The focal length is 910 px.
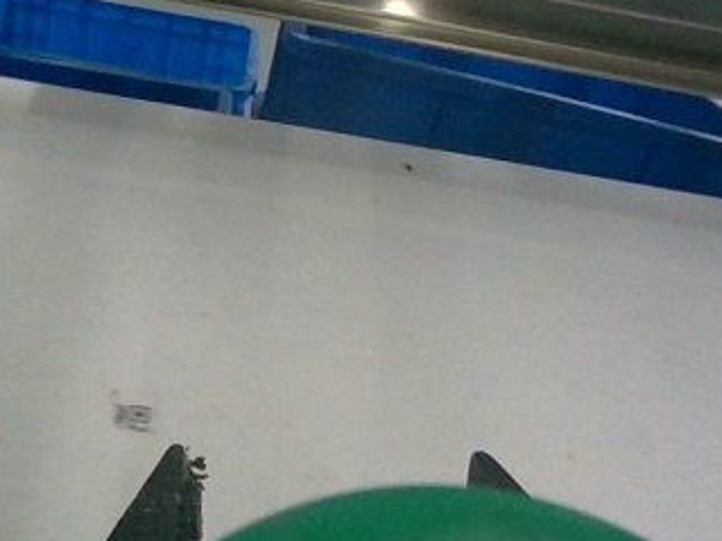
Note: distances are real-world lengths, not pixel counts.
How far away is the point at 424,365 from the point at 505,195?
0.493 feet

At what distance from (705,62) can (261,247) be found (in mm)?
236

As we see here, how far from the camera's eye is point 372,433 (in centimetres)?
35.3

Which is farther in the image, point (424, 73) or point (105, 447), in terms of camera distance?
point (424, 73)

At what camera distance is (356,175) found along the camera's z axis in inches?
19.18

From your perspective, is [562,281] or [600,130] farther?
[600,130]

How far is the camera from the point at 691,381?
0.42m

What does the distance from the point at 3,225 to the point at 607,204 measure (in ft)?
1.06

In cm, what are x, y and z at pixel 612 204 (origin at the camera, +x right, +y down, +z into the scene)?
(13.7, -3.6, 52.6)

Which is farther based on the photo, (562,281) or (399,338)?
(562,281)

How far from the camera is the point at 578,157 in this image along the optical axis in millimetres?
820

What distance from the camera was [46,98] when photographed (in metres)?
0.47

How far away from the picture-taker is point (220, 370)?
357 mm

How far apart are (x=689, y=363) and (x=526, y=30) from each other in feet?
0.56

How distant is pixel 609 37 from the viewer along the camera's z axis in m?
0.45

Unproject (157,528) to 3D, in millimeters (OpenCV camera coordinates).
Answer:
(-20, 26, 89)

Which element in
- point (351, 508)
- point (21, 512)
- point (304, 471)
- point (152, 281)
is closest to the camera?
point (351, 508)

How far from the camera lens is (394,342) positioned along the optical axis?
0.40m

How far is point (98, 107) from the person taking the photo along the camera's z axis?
1.571 feet

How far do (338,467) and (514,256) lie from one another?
174 mm

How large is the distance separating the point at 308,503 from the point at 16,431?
0.855 ft

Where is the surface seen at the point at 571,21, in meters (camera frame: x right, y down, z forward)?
(0.098, -0.118, 0.445)

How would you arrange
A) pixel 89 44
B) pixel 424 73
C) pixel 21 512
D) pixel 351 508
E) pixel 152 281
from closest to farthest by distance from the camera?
pixel 351 508 → pixel 21 512 → pixel 152 281 → pixel 424 73 → pixel 89 44
